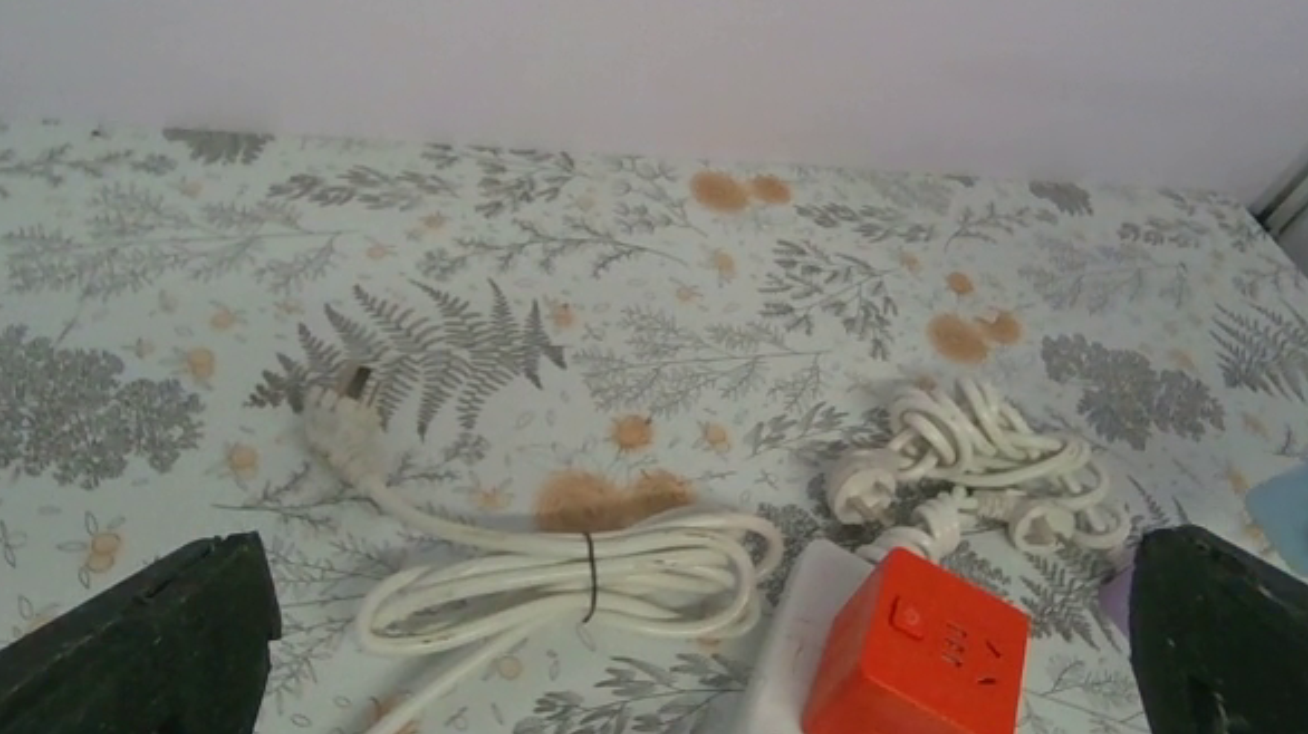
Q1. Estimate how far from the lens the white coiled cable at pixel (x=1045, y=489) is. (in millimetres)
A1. Approx. 519 mm

